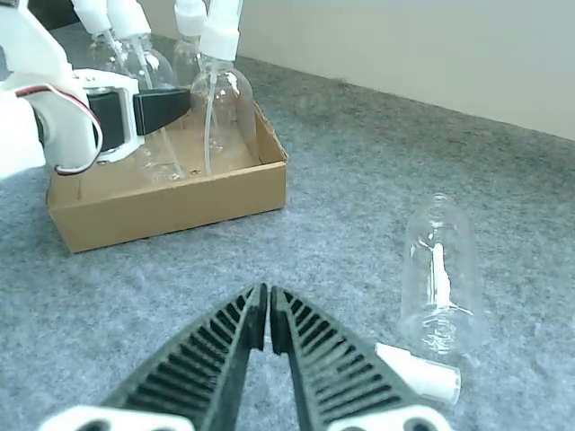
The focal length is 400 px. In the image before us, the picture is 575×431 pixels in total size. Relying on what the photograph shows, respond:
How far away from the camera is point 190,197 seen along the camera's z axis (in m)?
0.267

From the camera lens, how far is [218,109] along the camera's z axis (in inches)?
10.35

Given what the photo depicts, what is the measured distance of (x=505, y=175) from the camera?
336 mm

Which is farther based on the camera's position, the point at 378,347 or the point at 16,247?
the point at 16,247

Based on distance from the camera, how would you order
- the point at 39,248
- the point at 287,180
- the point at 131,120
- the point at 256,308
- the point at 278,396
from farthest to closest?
the point at 287,180 → the point at 39,248 → the point at 131,120 → the point at 278,396 → the point at 256,308

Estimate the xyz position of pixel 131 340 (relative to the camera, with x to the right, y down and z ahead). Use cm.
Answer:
(-9.1, 6.8, 22.2)

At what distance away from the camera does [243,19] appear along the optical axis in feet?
1.638

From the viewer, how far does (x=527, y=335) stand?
0.225m

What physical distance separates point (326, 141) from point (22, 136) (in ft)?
0.807

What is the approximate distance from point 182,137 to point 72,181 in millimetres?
106

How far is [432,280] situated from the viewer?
249mm

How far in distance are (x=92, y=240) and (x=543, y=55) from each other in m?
0.390

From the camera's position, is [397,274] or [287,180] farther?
[287,180]

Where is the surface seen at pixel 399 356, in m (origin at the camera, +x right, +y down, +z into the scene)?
(0.049, 0.068, 0.197)

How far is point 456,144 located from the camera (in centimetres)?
37.2

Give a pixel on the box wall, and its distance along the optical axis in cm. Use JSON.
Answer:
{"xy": [171, 212], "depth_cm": 26.9}

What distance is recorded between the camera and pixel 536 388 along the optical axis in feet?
0.665

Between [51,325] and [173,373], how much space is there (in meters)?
0.181
